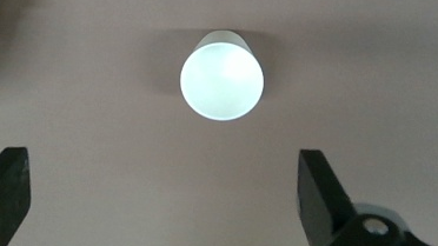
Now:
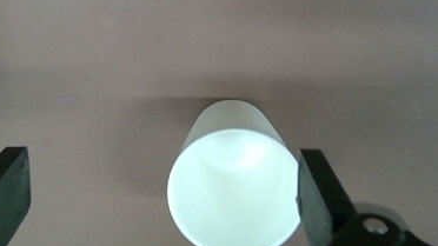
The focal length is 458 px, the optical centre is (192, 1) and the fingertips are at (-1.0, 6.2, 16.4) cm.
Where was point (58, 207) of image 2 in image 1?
[106, 102]
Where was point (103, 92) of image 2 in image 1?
[135, 26]
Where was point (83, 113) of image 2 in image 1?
[122, 40]
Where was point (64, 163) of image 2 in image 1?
[110, 73]
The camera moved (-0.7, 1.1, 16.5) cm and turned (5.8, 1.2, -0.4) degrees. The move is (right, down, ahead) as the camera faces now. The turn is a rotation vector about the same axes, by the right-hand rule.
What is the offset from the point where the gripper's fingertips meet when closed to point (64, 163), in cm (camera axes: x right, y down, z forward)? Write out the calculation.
Same point in image 1: (110, 73)
Lens distortion: small
Without the rotation = (110, 73) rotated by (-5.8, -1.2, 0.4) degrees = (98, 121)
Parallax in y = 121 - 163 = -42 px
Pixels from centre = 121 - 1 = 120 px
Depth = (focal length * move down - pixels from centre * move ahead) / parallax = (458 * 1.1 - 120 * 16.5) / (-42) = (503.8 - 1980) / (-42) = -1476.2 / (-42) = 35.1 cm
Right of the camera = (x - centre x) * depth / focal length = (64 - 192) * 35.1 / 458 = -9.8 cm
Down from the camera = (y - centre y) * depth / focal length = (163 - 1) * 35.1 / 458 = 12.4 cm
Offset = (right, down, depth) - fingertips = (-9.8, 12.4, 35.1) - (-1.0, 6.2, 16.4) = (-8.8, 6.2, 18.7) cm
Would closing now pinch that exact spot? no
